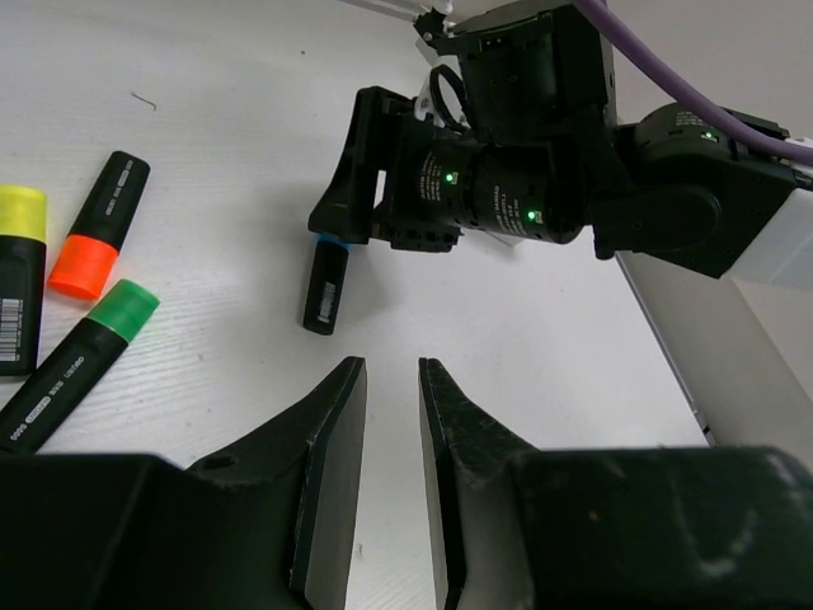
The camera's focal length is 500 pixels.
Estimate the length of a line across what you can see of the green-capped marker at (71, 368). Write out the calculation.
True size ≈ 2.6 cm
Edge pixels: (53, 352), (93, 387)
Size in the image = √((93 − 53)² + (387 − 352)²) = 53 px
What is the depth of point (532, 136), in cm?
24.0
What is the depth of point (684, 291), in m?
0.738
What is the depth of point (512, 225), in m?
0.279
